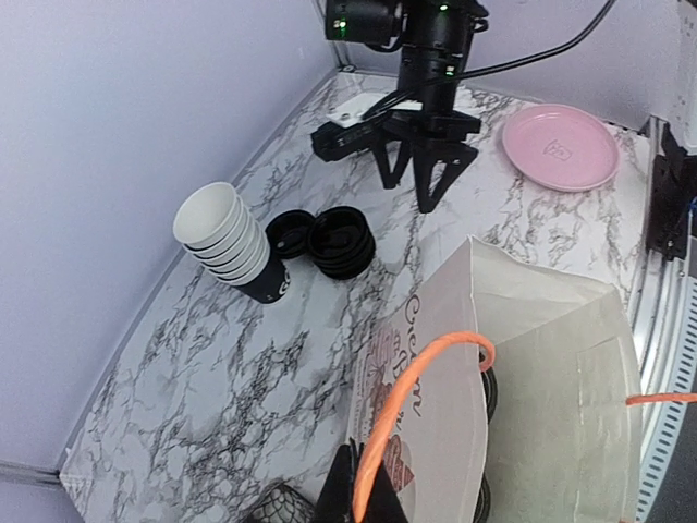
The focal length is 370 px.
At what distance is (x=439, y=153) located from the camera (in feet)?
0.979

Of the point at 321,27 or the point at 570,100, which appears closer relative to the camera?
the point at 570,100

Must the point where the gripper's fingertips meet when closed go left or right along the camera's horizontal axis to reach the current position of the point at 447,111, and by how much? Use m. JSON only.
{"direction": "right", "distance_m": 0.081}

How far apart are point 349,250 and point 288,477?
1.000 feet

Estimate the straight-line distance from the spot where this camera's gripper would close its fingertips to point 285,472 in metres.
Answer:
0.395

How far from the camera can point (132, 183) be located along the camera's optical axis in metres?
0.538

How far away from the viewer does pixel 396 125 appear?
31.1cm

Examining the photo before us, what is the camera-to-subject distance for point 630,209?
443 mm

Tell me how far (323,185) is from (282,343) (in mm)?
282

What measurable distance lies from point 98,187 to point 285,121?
0.424 m

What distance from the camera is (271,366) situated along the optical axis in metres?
0.494

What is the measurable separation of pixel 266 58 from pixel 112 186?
402 mm

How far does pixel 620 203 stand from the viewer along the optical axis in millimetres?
452

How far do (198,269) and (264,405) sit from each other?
11.26 inches

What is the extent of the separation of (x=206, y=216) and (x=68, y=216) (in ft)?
0.907

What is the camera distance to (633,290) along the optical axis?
0.395 m

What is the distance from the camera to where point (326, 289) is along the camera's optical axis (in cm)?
52.8

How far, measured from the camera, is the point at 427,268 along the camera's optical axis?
498mm

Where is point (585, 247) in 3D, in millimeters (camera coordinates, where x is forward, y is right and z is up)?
(441, 318, 29)

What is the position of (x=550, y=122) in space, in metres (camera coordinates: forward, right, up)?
(0.548, 0.342, 0.256)

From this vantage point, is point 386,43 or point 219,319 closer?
point 386,43

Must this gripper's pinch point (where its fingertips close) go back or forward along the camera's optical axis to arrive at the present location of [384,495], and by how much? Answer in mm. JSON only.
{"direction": "back", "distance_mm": 26}

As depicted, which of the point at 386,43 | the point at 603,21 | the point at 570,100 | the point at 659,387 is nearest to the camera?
the point at 386,43

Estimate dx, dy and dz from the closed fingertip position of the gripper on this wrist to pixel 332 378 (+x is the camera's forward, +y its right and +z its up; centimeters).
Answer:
(36.8, -3.0, -8.8)

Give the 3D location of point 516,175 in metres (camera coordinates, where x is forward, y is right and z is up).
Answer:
(0.526, 0.253, 0.145)

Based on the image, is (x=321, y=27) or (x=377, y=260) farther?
(x=321, y=27)

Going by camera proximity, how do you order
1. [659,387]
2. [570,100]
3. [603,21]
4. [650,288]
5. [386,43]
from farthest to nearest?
[570,100] → [603,21] → [650,288] → [659,387] → [386,43]
